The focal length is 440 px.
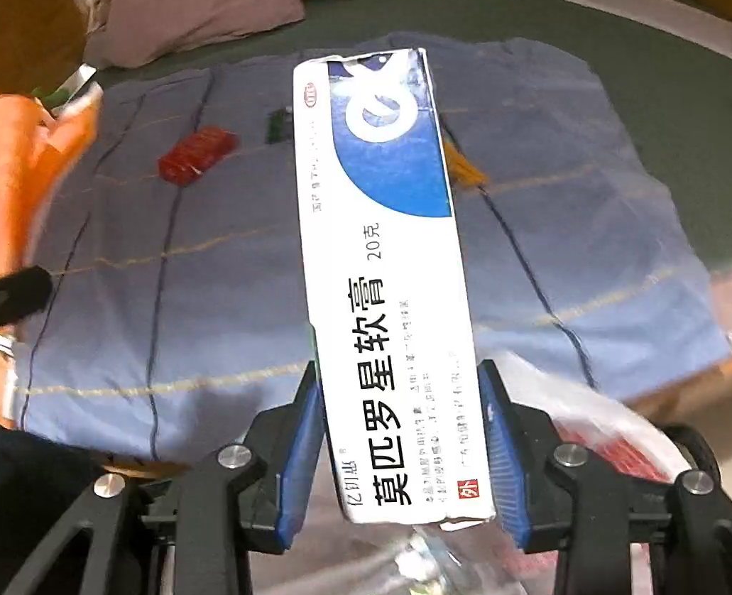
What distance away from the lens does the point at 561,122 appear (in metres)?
0.460

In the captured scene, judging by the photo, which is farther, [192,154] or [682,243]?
[192,154]

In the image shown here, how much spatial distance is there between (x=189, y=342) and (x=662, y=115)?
25.47 inches

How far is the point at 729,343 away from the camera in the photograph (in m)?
0.270

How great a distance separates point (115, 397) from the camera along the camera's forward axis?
12.57 inches

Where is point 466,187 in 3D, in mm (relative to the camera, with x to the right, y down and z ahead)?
(100, -110, 417)

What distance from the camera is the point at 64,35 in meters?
0.785

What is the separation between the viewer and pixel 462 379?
103 millimetres

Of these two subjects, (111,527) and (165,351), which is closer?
(111,527)

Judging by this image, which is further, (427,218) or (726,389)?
(726,389)

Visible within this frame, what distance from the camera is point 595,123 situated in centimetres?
45.5

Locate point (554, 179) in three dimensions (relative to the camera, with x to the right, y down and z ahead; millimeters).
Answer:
(193, -120, 406)

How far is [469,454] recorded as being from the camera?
3.96 inches

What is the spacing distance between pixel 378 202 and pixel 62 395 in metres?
0.372

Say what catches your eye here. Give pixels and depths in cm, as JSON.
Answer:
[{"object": "dark green wrapper", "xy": [278, 124], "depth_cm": 53.2}, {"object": "sheet", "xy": [211, 299], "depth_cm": 37.0}]

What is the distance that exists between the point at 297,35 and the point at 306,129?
2.681ft

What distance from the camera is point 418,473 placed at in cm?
10.2

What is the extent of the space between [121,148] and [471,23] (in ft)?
2.222
